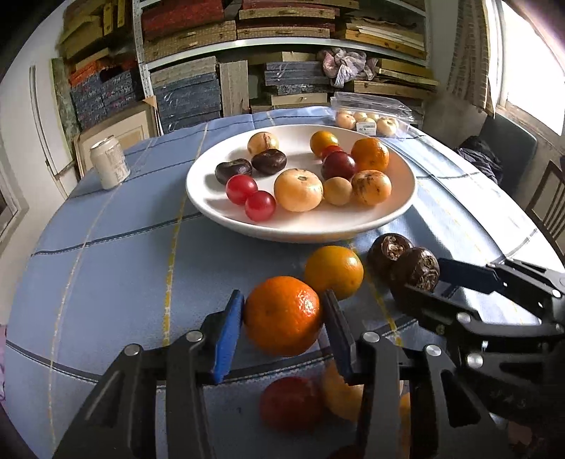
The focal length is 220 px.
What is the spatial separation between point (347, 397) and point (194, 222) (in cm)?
20.5

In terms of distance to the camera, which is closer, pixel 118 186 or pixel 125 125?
pixel 118 186

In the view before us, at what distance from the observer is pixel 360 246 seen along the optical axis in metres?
0.182

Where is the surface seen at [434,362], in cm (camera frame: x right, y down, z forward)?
(5.4, 4.4, 5.5)

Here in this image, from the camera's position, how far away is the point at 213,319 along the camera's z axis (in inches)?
3.61

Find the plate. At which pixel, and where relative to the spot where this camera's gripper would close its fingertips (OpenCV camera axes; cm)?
(403, 208), offset (9.7, -6.0, 2.6)

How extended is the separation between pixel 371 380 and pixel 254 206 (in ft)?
0.505

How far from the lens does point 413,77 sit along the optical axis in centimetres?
94.2

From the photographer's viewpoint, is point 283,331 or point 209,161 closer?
point 283,331

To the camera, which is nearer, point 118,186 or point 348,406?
point 348,406

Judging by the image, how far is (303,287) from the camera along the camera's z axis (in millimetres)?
113

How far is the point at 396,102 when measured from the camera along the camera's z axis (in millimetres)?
360

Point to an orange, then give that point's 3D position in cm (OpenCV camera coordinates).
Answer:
(283, 316), at (0.0, 3.8, 10.3)

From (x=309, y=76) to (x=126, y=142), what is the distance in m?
1.146

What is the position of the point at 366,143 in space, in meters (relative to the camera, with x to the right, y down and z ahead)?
(0.096, -0.113, 0.222)

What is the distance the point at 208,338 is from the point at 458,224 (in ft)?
0.902

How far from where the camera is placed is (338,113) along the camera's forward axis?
0.394 metres

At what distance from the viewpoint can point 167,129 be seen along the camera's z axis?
107.2cm

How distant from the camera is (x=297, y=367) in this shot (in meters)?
0.118
